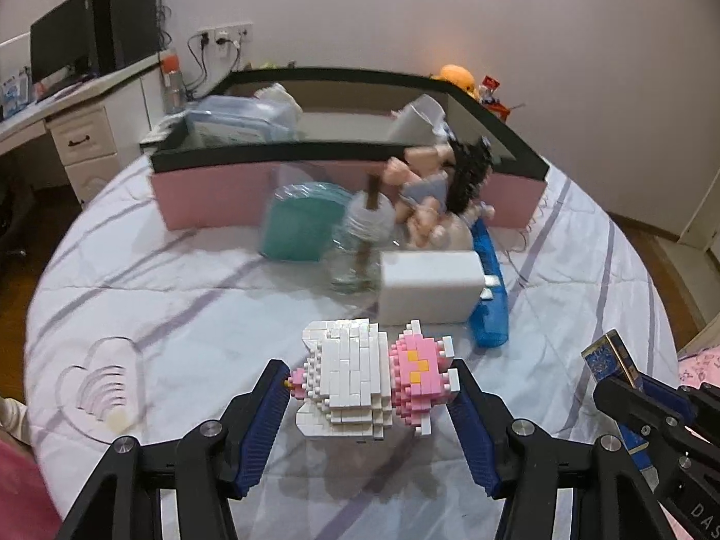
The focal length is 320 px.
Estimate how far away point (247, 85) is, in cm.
31.5
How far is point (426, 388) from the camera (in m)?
0.094
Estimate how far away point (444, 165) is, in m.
0.163
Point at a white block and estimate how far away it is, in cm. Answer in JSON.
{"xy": [429, 287], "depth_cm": 14.2}
